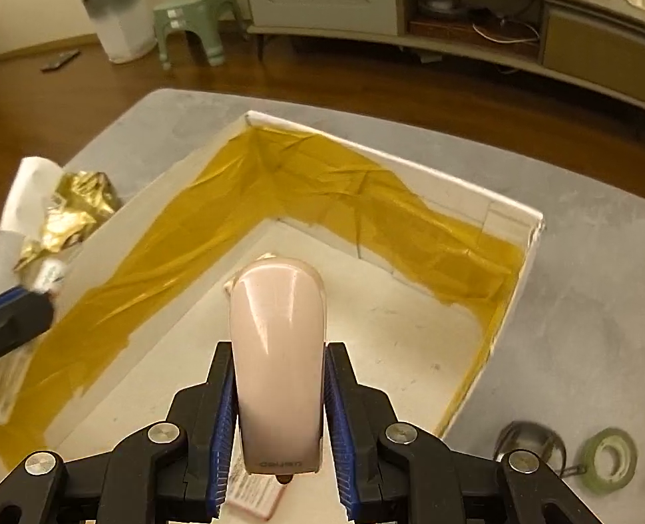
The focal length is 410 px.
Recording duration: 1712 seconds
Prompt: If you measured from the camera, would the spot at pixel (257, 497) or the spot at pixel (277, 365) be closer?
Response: spot at pixel (277, 365)

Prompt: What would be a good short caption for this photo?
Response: Gripper holding a pink object over a box

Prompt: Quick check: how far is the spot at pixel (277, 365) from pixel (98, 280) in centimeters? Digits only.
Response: 20.3

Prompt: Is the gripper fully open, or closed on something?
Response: Closed on an object

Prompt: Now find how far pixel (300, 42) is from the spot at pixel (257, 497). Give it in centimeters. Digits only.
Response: 187.8

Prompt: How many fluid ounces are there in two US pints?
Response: There are 32 US fluid ounces in two US pints.

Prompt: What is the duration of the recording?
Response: The recording lasts 1712 seconds.

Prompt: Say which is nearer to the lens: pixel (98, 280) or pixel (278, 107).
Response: pixel (98, 280)

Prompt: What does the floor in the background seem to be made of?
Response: Brown wood or wood-look boards

